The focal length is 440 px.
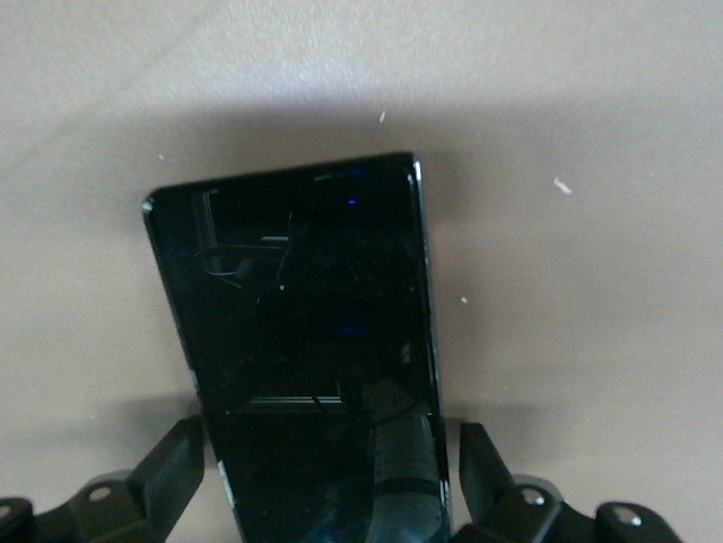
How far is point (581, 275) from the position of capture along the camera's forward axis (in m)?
0.129

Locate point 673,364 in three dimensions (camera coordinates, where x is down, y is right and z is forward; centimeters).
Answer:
(3.0, 10.0, 14.0)

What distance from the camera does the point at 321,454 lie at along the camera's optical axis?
13.2 centimetres

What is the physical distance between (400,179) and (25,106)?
0.322 feet

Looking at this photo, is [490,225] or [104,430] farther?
[104,430]

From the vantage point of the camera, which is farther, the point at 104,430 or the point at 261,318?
the point at 104,430

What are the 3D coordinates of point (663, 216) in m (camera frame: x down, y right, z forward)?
(-0.016, 0.085, 0.123)

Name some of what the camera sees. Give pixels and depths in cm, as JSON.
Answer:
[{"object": "phone", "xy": [311, 338], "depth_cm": 12.0}]

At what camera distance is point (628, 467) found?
0.504ft

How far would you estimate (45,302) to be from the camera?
13.0cm

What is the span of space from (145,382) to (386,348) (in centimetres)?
8.0

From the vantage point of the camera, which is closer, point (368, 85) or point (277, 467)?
point (368, 85)

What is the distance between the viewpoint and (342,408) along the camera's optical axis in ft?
0.417

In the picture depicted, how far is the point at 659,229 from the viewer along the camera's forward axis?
0.408 feet

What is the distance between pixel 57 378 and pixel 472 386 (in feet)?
0.438

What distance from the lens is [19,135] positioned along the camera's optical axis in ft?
0.373

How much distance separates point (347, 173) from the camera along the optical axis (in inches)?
4.18

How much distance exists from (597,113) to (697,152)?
0.031 m
